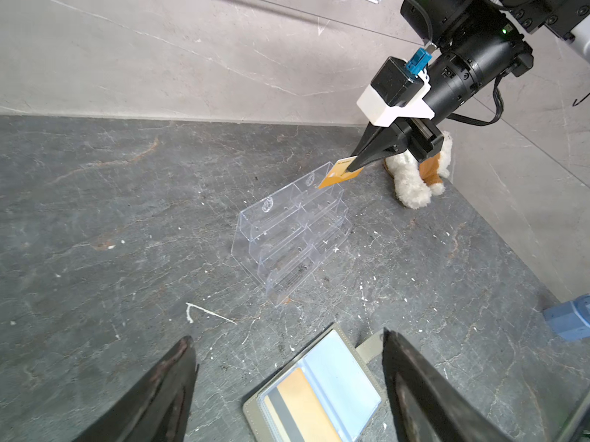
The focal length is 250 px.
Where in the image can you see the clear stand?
[290,237]

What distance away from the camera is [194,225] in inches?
15.33

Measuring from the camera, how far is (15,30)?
35.1cm

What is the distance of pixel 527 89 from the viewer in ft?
2.003

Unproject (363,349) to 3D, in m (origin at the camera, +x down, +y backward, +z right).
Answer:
(0.172, -0.363, 0.097)

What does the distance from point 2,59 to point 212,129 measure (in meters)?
0.324

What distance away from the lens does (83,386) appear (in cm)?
25.0

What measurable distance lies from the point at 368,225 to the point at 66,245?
491 millimetres

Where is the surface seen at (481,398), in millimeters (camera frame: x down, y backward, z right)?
(247, -382, 277)

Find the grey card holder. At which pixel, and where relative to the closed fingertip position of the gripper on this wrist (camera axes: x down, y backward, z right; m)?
(344, 371), offset (0.137, -0.233, 0.066)

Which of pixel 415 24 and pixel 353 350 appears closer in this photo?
pixel 415 24

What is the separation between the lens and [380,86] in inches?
8.61

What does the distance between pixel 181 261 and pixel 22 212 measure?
21.0cm

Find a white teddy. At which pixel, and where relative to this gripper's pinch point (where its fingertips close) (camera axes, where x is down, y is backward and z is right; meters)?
(413, 188), offset (-0.116, -0.450, 0.262)

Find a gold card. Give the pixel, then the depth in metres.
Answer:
(302, 402), 0.296 metres

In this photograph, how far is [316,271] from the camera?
41.4 cm

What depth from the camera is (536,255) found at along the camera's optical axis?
0.643 meters

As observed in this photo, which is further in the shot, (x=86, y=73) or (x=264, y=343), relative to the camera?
(x=86, y=73)

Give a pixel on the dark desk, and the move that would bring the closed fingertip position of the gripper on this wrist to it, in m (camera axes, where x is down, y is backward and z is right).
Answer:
(72,229), offset (-0.037, -0.232, -0.299)

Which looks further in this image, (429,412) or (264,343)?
(264,343)

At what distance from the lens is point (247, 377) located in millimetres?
300

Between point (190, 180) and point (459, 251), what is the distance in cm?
58.6
